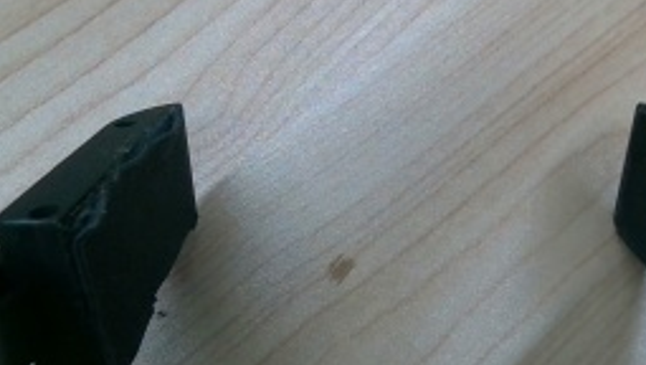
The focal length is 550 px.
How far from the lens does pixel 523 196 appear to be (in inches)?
4.08

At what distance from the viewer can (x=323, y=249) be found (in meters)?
0.10

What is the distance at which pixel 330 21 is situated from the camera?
0.12 meters

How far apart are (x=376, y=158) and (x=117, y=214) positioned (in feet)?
0.17

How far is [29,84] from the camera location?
0.12 metres

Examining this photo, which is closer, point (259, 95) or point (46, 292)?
point (46, 292)

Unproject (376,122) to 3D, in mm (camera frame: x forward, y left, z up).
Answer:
(111, -11, 12)

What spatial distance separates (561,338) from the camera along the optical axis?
9.4 centimetres

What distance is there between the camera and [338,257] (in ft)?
0.33

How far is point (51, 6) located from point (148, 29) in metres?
0.02

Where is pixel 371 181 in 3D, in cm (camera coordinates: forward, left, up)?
(10.7, -0.9, 0.0)

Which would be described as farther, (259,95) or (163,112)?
(259,95)

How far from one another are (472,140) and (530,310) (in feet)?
0.11

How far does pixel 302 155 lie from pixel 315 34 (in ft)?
0.10

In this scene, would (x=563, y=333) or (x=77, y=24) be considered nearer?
(x=563, y=333)

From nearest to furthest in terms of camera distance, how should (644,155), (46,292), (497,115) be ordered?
1. (46,292)
2. (644,155)
3. (497,115)

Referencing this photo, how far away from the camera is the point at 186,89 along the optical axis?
11.7 centimetres

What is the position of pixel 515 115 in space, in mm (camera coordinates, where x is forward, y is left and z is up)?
(110, -40, 14)

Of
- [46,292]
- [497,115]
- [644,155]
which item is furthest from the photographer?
[497,115]

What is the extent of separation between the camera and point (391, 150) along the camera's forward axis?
109mm

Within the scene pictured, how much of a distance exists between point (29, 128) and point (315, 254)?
64 millimetres

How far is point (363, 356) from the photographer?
96mm

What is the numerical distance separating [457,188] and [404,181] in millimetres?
10
